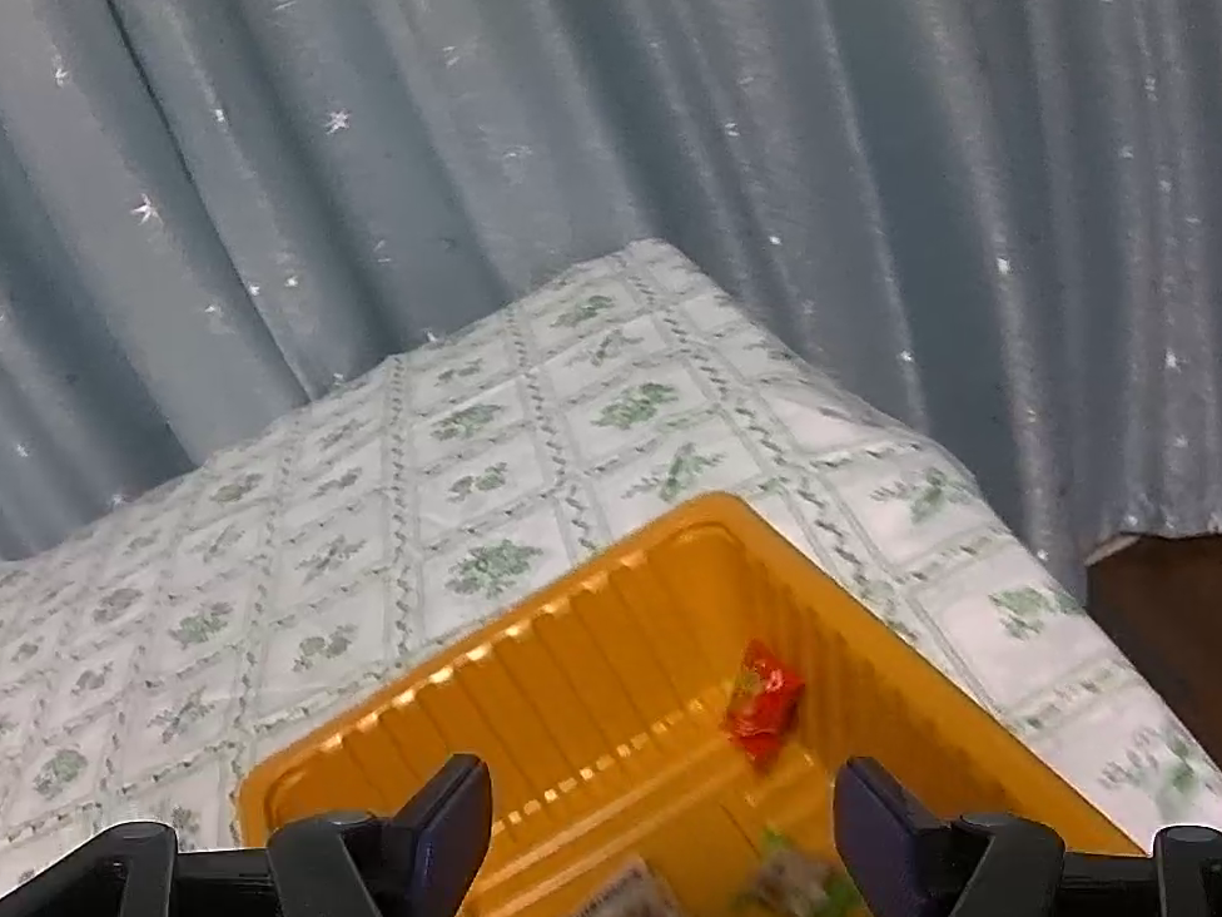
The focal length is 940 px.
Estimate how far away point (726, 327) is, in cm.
58.7
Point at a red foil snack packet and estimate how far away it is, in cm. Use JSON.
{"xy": [765, 688], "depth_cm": 32.4}
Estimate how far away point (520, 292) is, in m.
0.80
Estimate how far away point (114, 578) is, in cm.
65.4
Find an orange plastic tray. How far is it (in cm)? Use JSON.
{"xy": [591, 699], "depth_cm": 34.7}
